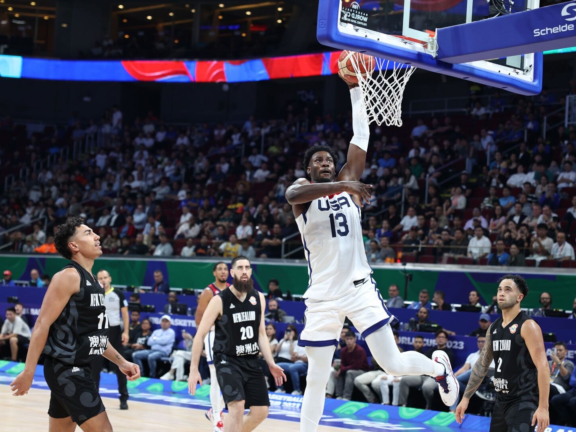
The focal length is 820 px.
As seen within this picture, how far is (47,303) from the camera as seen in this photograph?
512cm

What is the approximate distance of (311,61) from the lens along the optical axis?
25.2 meters

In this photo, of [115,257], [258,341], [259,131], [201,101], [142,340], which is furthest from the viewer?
[201,101]

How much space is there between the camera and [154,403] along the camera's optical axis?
482 inches

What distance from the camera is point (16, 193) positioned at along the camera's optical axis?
88.5ft

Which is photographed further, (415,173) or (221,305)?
(415,173)

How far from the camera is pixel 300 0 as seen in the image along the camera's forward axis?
28706 mm

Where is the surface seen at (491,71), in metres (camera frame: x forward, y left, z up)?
(6.34, -1.58, 1.12)

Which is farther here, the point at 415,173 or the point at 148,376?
the point at 415,173

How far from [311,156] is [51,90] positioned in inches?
1126

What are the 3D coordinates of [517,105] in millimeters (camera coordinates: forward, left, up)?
(22158, -6257, 3018)

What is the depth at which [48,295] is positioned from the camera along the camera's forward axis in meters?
5.13

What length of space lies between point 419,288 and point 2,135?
20.7 meters

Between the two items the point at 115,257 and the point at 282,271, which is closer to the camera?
the point at 282,271

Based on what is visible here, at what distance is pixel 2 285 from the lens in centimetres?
1856

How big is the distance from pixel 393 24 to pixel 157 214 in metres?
16.1

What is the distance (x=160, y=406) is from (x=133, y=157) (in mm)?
16353

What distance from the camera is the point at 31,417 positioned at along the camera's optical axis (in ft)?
34.5

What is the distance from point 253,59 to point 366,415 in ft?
57.2

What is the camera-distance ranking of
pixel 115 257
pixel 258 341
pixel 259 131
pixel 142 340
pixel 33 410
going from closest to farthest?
pixel 258 341 → pixel 33 410 → pixel 142 340 → pixel 115 257 → pixel 259 131

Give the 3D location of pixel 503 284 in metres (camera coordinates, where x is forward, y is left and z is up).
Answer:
(6.29, -1.66, -0.53)

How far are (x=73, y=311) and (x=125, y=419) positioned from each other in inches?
225

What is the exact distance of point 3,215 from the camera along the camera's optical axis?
2471cm
